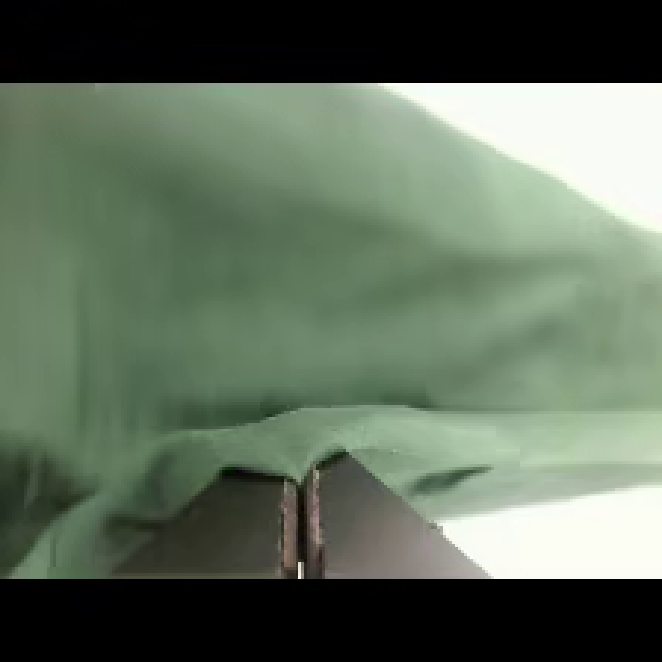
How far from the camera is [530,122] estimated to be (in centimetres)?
35.8
